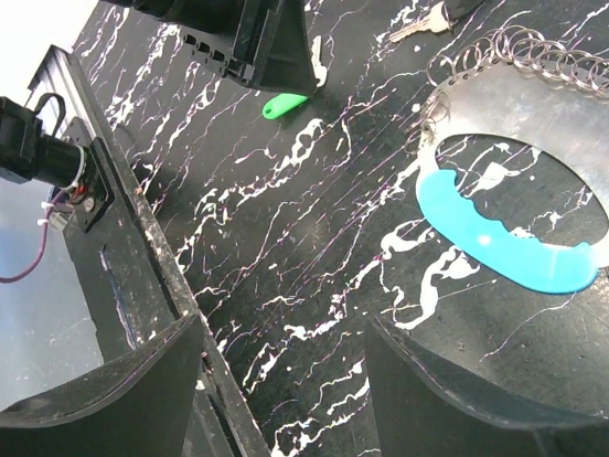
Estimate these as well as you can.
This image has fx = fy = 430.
sideways alignment to the small silver key located at <436, 21> (centimeters): 11.1 right
the small silver key located at <436, 21> z-depth (centimeters): 31.5
